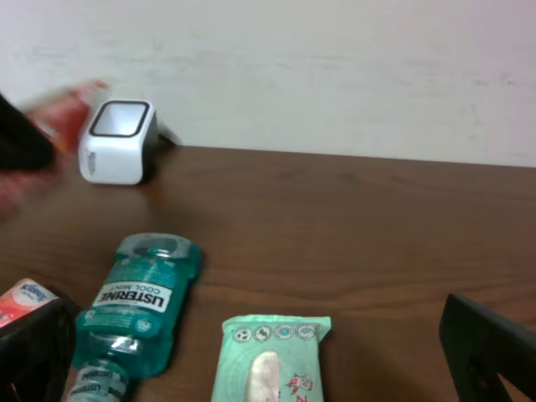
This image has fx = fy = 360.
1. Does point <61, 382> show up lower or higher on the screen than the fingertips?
Lower
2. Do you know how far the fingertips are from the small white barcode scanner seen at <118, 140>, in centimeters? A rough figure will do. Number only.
43
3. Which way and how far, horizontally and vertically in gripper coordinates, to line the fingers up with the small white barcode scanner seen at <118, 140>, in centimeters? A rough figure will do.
left by 18, down by 6
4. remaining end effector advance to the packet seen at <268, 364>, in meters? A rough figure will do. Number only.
0.10
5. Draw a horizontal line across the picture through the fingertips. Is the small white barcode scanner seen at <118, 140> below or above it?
Above
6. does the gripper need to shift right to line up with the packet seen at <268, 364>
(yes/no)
Yes
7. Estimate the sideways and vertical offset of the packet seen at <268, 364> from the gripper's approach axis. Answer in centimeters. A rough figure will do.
right by 1, down by 12
